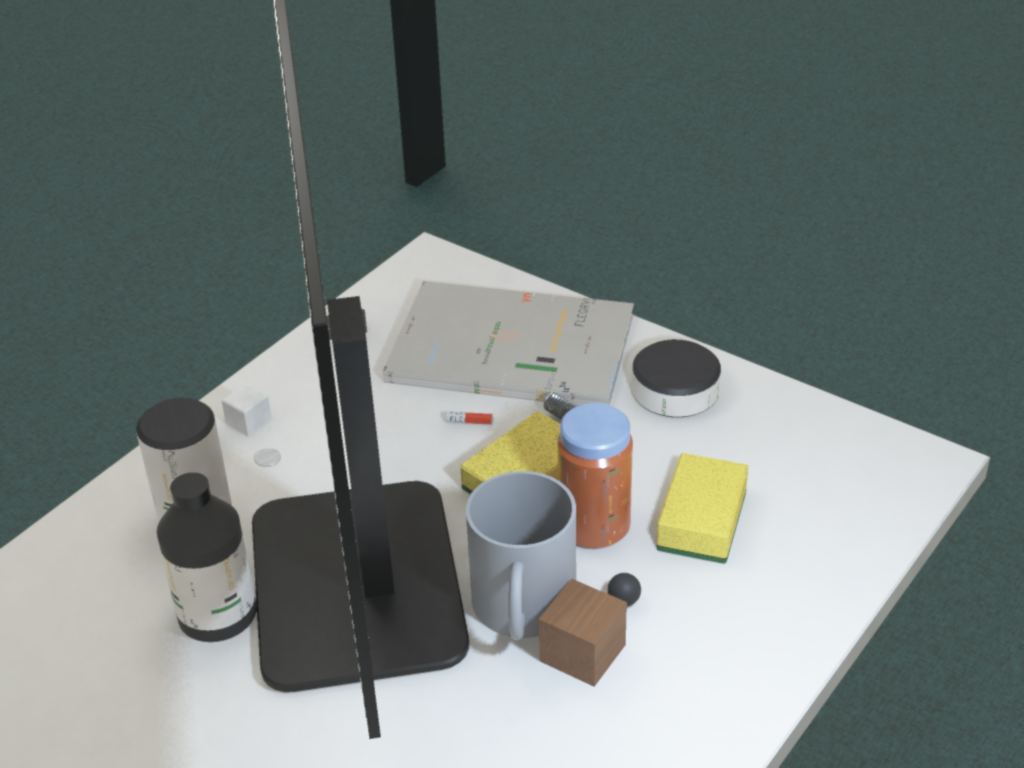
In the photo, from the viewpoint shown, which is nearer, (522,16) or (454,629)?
(454,629)

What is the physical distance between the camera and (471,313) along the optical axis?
1.598 metres

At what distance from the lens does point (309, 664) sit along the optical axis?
125.0 centimetres

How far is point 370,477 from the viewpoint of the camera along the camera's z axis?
122.0cm

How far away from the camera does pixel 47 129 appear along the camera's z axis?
3.555 m

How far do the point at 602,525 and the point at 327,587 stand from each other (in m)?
0.239

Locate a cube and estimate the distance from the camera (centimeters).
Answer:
(582, 632), 121.3 centimeters

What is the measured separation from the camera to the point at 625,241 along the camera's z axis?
10.304ft

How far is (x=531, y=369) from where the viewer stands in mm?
1524

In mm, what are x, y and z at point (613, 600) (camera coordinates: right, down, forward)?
(81, 172, 1238)

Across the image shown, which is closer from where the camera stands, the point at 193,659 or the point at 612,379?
the point at 193,659

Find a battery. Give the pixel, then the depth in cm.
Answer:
(469, 418), 148.0 cm

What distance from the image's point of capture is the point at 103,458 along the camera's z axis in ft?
8.783

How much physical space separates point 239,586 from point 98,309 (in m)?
1.868

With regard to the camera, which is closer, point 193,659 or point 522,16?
point 193,659

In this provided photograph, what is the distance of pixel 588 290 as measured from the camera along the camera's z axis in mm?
3015

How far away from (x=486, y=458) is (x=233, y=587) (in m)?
0.268

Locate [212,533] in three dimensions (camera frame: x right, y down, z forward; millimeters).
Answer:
(-235, 117, 1222)

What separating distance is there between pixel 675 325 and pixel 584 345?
54.78 inches
